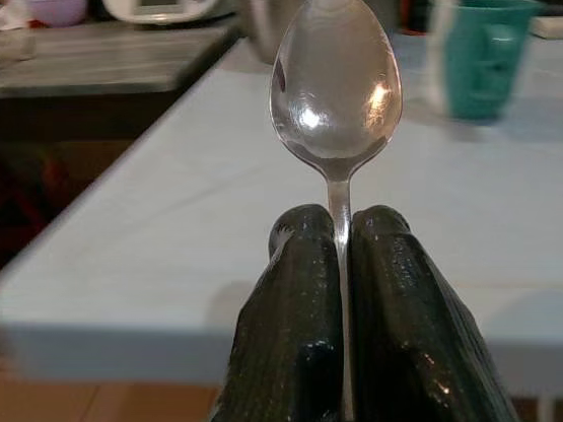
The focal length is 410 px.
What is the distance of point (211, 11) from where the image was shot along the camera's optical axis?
34.28 inches

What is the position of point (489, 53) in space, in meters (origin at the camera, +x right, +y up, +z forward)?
(0.152, 0.116, 0.292)

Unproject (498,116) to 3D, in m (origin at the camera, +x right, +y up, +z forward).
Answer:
(0.195, 0.085, 0.360)

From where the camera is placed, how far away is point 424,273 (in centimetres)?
6.7

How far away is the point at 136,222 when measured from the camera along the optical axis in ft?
0.854

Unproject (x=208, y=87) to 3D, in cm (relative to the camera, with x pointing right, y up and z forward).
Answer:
(-9.3, 15.7, 52.3)

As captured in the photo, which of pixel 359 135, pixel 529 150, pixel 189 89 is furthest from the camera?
pixel 189 89

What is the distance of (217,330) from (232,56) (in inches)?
22.92

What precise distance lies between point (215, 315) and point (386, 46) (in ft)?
0.437

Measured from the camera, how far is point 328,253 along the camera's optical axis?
7.6cm

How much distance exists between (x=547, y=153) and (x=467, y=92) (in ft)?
0.246

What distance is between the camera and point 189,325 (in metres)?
0.186

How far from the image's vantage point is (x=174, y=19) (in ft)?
2.889

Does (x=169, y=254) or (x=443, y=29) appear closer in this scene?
(x=169, y=254)

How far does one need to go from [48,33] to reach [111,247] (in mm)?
1039

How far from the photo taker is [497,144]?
12.38 inches

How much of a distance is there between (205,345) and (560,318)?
15.4 centimetres

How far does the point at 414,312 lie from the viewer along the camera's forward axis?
0.061 m

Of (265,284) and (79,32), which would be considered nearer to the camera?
(265,284)

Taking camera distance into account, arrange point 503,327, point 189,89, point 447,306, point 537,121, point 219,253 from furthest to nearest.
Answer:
point 189,89 → point 537,121 → point 219,253 → point 503,327 → point 447,306

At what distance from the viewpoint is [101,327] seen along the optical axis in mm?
190

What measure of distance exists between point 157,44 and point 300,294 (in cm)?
85.3

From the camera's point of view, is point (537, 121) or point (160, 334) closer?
point (160, 334)
